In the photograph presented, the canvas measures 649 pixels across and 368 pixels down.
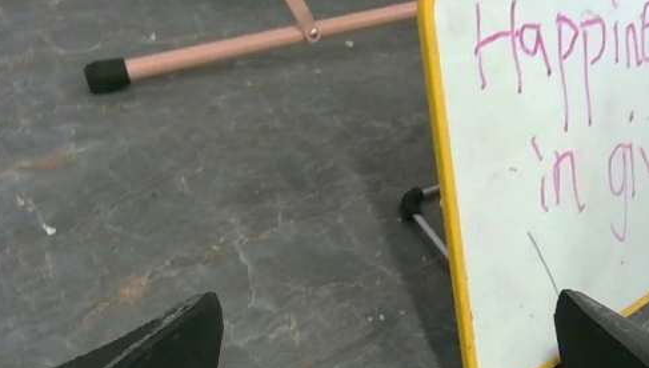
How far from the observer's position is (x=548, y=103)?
279mm

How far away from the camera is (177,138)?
0.391 m

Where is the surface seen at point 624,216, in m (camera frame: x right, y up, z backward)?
(0.179, -0.019, -0.325)

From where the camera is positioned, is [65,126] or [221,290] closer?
[221,290]

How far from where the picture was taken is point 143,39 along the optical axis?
0.450m

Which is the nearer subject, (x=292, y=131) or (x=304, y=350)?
(x=304, y=350)

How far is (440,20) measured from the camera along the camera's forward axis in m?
0.239

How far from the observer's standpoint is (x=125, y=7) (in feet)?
1.550

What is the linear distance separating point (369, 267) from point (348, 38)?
0.790ft

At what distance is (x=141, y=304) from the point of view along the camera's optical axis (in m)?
0.304

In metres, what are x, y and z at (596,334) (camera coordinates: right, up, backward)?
(0.054, -0.030, -0.107)

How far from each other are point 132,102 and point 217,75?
2.61 inches

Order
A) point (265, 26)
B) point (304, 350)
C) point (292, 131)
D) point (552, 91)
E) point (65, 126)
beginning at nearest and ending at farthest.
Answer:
point (552, 91) → point (304, 350) → point (65, 126) → point (292, 131) → point (265, 26)

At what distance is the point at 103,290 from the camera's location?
1.004 feet

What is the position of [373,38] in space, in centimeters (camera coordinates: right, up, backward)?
(4.5, 12.8, -52.3)

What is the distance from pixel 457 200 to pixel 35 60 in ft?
1.004

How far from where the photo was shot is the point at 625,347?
9.3 centimetres

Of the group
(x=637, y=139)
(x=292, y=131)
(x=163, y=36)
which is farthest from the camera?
(x=163, y=36)

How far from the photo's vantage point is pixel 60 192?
34.3 centimetres

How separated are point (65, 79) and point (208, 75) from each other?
0.091 m

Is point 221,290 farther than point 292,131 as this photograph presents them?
No

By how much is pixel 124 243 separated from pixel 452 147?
18.8cm

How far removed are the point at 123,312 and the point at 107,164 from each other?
103 millimetres
